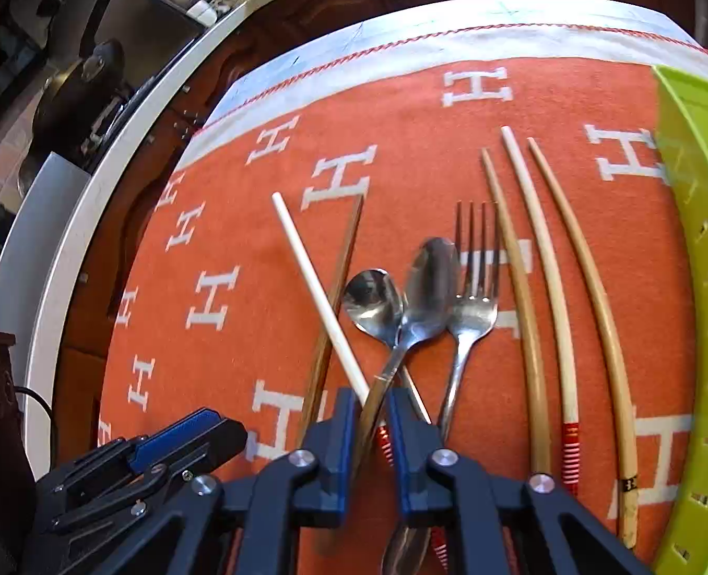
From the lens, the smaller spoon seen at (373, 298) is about 143 millimeters away.
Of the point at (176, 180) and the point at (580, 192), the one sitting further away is the point at (176, 180).
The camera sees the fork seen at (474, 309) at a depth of 123 millimeters.
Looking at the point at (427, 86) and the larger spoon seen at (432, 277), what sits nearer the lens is the larger spoon seen at (432, 277).
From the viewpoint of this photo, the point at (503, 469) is 95 millimeters away.
